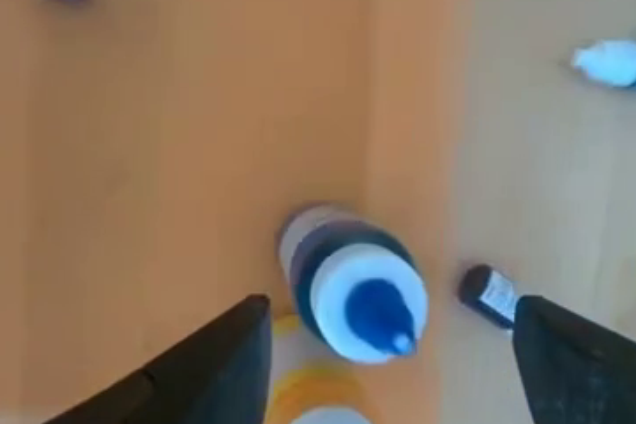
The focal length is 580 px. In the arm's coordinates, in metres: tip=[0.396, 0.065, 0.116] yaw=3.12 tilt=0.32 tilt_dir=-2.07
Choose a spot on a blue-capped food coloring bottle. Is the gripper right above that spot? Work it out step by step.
Blue-capped food coloring bottle: at (361, 294)
Where the gripper would land: (364, 310)
Error right in the image ≈ 0.000 m
Error up in the image ≈ 0.003 m
Image right, in the arm's axes = (cos(yaw), sin(yaw)) = (cos(3.12), sin(3.12)) = (-1.000, 0.022)
Image up, in the arm's axes = (-sin(yaw), cos(yaw)) = (-0.022, -1.000)
Move = error right · image right + error up · image up = 0.000 · (-1.000, 0.022) + 0.003 · (-0.022, -1.000) = (0.000, -0.003) m
Target = tip + move = (0.396, 0.065) + (0.000, -0.003) = (0.396, 0.062) m
Distance to move = √(0.000² + (-0.003)²) = 0.003 m
Lined up (within 0.02 m)? 0.003 < 0.02, so yes
